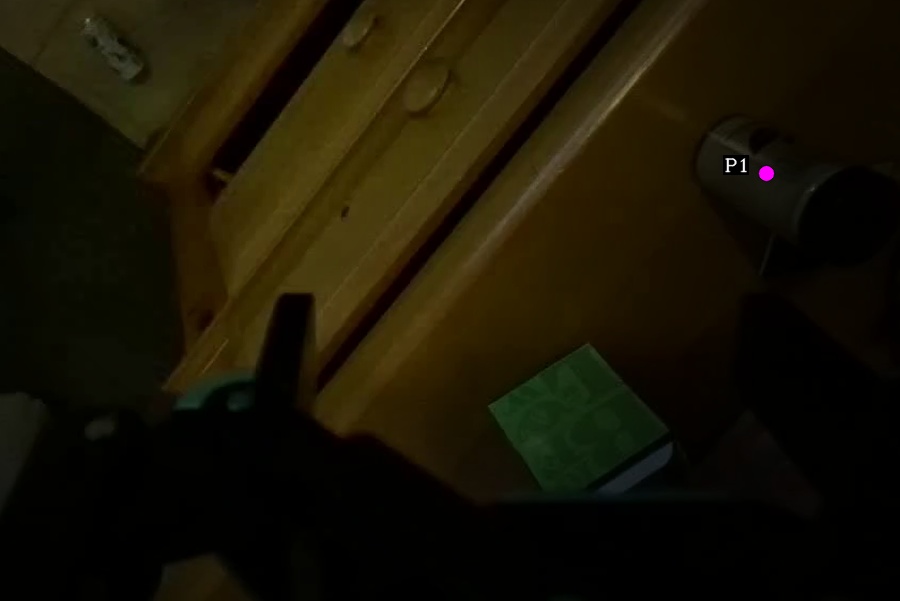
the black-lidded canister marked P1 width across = 4 centimeters.
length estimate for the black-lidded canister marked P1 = 10 centimeters.
